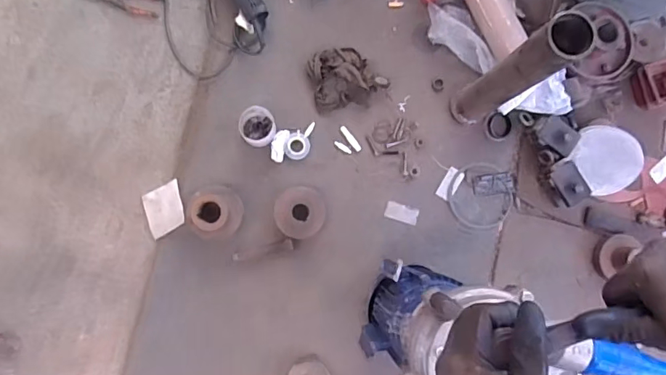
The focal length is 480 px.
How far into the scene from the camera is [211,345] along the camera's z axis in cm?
113.7

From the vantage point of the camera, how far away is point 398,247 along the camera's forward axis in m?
1.184

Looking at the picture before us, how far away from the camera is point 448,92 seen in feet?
3.986

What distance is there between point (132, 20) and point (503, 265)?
3.610 ft

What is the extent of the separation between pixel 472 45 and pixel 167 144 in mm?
784

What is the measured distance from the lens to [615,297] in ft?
1.389

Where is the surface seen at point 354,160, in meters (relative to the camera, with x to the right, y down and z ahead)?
(0.053, -0.066, 1.191)

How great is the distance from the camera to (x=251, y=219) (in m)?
1.159

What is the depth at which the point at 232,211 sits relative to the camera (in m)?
1.110

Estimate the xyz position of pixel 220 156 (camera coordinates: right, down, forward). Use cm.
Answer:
(-27.4, -7.4, 116.9)

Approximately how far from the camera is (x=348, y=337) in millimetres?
1180

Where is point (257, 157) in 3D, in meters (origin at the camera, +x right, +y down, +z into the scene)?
(-0.184, -0.073, 1.170)

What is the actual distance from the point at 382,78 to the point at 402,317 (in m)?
0.601

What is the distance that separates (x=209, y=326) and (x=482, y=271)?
674mm

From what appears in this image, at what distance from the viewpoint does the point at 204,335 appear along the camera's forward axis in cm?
113.6

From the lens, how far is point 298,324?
1.178 m

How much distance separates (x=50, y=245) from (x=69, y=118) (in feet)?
1.000

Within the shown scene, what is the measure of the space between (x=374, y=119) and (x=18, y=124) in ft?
2.790
